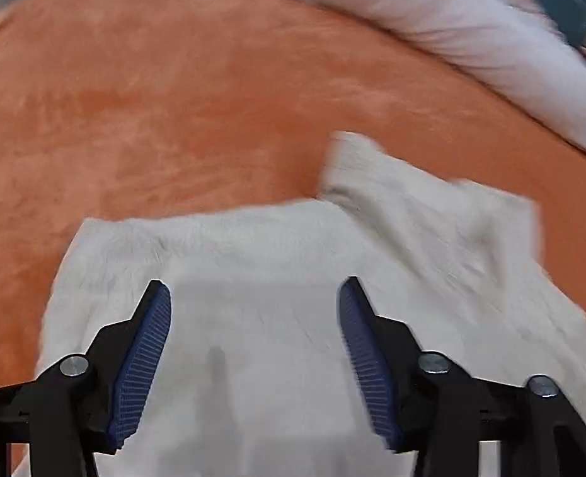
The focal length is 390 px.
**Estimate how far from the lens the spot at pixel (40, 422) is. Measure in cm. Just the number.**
5.7

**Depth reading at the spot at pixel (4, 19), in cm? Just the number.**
35.6

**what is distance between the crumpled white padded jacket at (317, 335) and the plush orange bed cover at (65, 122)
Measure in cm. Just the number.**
28.2

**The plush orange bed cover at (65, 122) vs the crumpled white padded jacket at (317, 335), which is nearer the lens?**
crumpled white padded jacket

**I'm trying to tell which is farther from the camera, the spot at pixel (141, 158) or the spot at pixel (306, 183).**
spot at pixel (306, 183)

